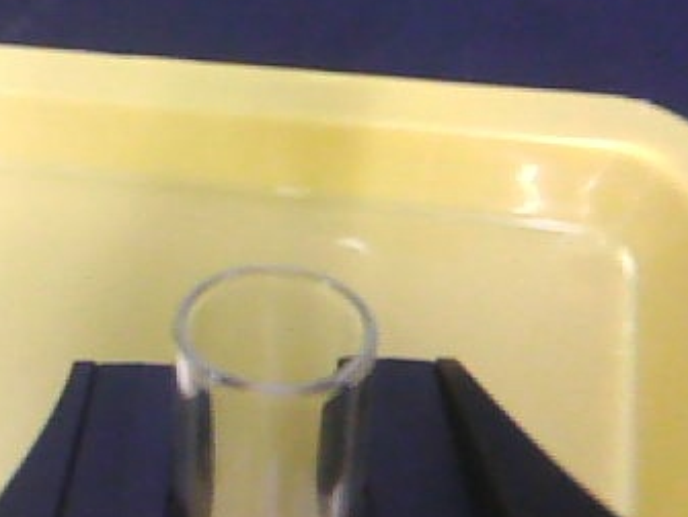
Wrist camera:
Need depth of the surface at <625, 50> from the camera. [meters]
Approximately 0.283 meters.
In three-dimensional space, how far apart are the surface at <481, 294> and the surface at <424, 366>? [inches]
Roughly 6.0 inches.
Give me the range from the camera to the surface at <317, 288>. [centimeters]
Close to 11.5 centimeters.
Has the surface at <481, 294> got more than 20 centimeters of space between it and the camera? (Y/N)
Y
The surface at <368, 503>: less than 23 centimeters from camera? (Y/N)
Y
